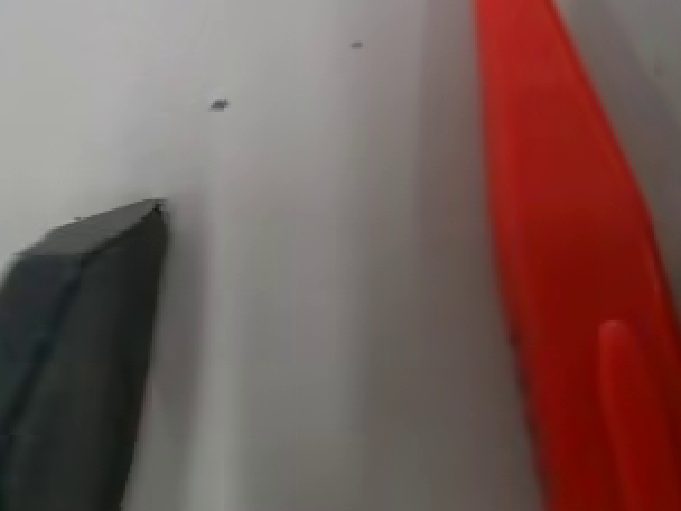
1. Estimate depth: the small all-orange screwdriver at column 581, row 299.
The distance from the camera to the small all-orange screwdriver at column 581, row 299 is 3.6 in.
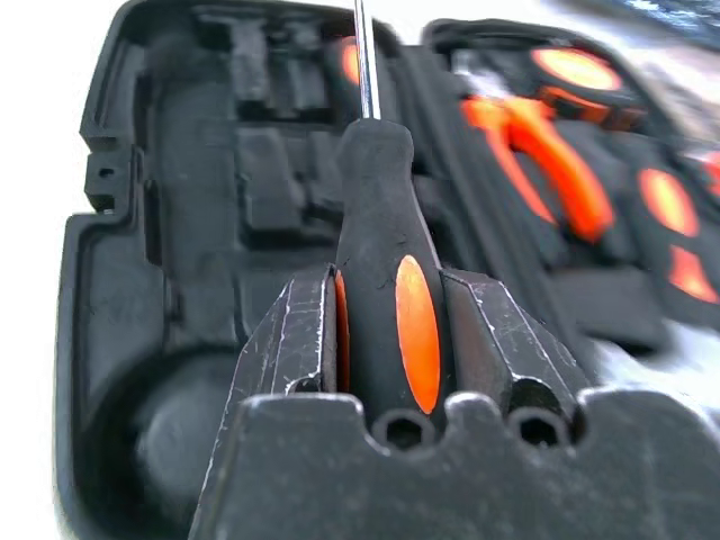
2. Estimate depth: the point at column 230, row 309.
The distance from the camera to the point at column 230, row 309 is 5.5 in.
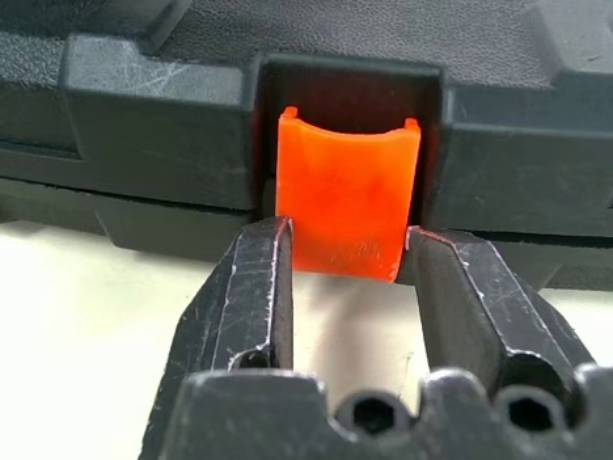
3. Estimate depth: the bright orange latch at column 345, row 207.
The distance from the camera to the bright orange latch at column 345, row 207 is 4.0 in.
